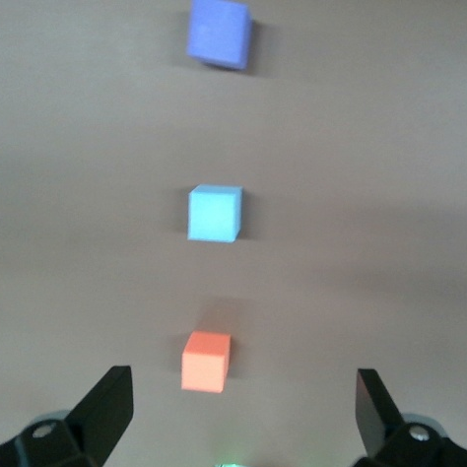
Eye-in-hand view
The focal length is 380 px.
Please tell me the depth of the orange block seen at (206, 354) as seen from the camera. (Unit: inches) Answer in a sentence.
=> The camera sees the orange block seen at (206, 354) at a depth of 21.8 in.
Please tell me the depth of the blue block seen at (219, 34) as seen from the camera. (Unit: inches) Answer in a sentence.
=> The camera sees the blue block seen at (219, 34) at a depth of 16.8 in.
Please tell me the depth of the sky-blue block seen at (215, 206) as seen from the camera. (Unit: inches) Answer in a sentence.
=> The camera sees the sky-blue block seen at (215, 206) at a depth of 18.8 in.
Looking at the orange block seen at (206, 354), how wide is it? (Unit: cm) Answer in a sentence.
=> The span of the orange block seen at (206, 354) from edge to edge is 6.7 cm.
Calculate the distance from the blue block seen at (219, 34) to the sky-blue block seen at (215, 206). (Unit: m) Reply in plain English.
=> Straight-line distance, the blue block seen at (219, 34) to the sky-blue block seen at (215, 206): 0.196 m.
